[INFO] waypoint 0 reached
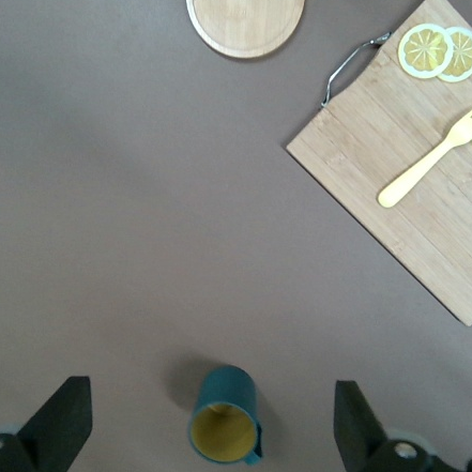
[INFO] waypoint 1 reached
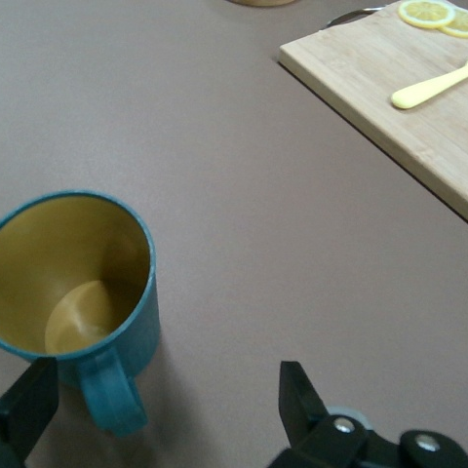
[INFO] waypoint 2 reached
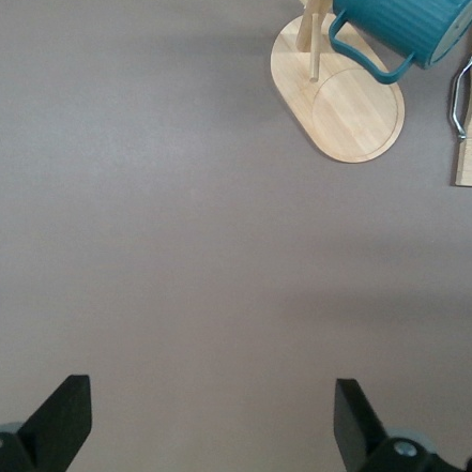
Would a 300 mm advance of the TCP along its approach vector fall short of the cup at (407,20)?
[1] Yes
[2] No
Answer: 2
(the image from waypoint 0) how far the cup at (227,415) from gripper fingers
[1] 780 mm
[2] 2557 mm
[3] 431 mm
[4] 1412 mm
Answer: 3
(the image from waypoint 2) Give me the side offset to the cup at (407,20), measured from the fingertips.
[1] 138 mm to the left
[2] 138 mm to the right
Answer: 2
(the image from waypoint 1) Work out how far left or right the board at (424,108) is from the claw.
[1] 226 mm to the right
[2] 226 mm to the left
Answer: 1
